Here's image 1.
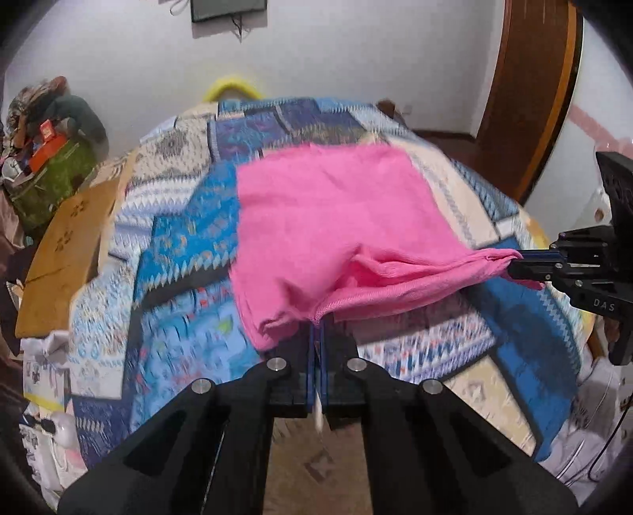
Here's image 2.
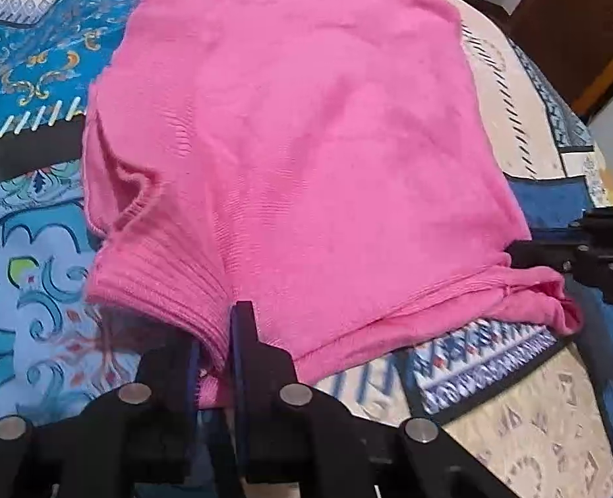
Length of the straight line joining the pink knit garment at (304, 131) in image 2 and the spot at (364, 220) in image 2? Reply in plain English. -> That's roughly 4.9 cm.
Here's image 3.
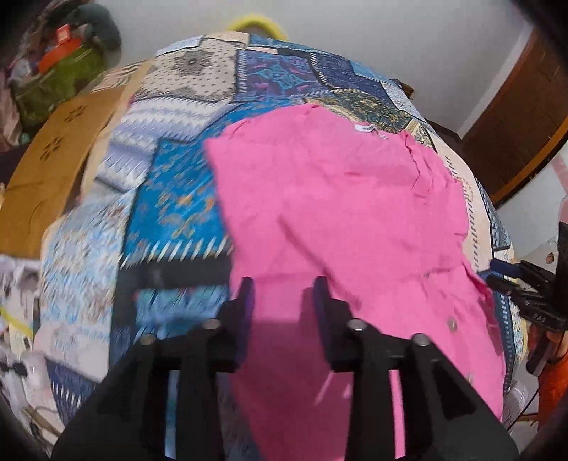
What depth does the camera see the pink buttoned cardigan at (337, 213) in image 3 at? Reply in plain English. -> Looks like 17.8 cm.
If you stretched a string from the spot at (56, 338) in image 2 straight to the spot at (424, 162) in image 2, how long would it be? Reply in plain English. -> My estimate is 18.7 cm.
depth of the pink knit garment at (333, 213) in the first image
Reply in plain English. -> Roughly 26.5 cm from the viewpoint.
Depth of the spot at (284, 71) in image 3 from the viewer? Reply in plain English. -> It's roughly 41.3 cm from the lens.
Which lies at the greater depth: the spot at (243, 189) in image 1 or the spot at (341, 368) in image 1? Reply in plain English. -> It would be the spot at (243, 189) in image 1.
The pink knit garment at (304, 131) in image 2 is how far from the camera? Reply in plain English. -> 18.0 cm, roughly.
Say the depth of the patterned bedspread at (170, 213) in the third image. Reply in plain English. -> I'd estimate 17.3 cm.
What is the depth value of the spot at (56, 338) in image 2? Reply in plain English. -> 11.8 cm.
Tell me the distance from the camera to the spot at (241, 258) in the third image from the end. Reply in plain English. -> Around 22.0 cm.
